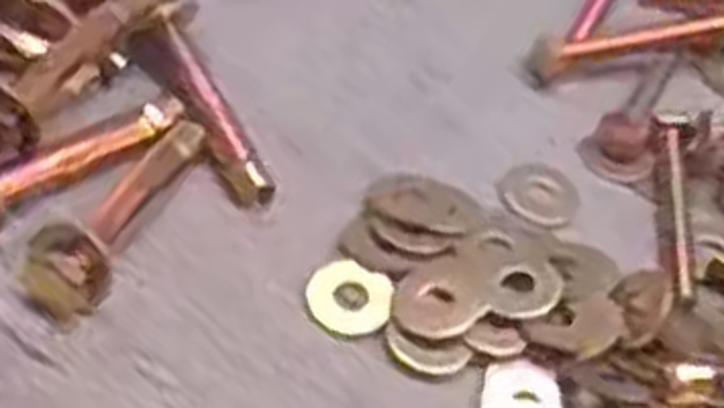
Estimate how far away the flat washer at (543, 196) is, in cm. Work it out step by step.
Edges: (498, 196), (579, 196)
Real size ≈ 2.1 cm
Size in pixels = 579 - 498 = 81 px
Focal length ≈ 1470 px
Distance = focal length * real size / size in pixels = 1470 * 2.1 / 81 = 38.1 cm
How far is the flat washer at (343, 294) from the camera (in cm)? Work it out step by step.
Edges: (303, 296), (394, 296)
Real size ≈ 2.2 cm
Size in pixels = 394 - 303 = 91 px
Distance = focal length * real size / size in pixels = 1470 * 2.2 / 91 = 35.5 cm
